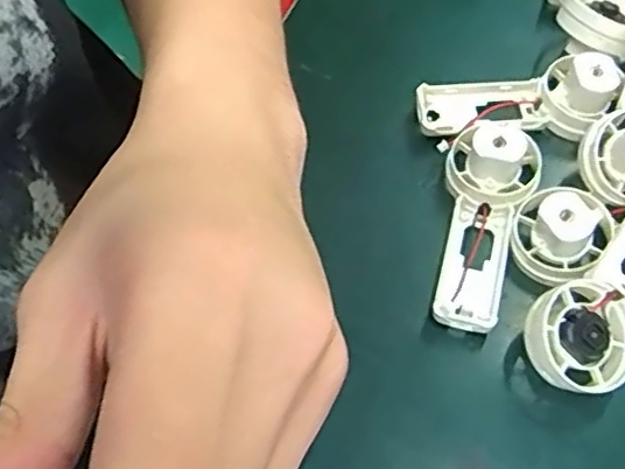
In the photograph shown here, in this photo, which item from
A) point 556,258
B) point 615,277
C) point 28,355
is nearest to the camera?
point 28,355

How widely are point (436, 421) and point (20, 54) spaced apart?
0.195 meters

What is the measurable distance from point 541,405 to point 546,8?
0.196m

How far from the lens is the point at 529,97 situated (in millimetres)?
322

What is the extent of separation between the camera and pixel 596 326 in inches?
9.88

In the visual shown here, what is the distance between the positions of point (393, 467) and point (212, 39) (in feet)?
0.544

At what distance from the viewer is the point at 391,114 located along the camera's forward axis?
33.4cm

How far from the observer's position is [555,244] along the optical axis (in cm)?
28.2

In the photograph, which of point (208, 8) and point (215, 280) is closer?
point (215, 280)

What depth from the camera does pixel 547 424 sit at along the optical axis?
26.7 cm

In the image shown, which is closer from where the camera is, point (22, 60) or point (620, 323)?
point (22, 60)

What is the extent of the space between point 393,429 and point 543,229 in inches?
3.93

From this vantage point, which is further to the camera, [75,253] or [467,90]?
[467,90]

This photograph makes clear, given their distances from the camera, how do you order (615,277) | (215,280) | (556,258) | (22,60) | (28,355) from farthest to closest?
(556,258)
(615,277)
(22,60)
(28,355)
(215,280)

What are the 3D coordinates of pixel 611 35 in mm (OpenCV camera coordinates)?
(129, -86, 306)

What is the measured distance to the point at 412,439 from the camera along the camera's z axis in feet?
0.888

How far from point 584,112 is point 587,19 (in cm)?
4.0

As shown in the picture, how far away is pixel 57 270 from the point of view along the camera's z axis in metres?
0.162

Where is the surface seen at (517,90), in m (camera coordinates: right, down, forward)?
(0.093, -0.065, 0.323)

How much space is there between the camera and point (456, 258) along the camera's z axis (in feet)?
0.953

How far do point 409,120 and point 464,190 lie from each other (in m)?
0.049

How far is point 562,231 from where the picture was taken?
0.888ft

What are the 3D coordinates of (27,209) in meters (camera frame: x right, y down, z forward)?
(-0.106, -0.009, 0.269)
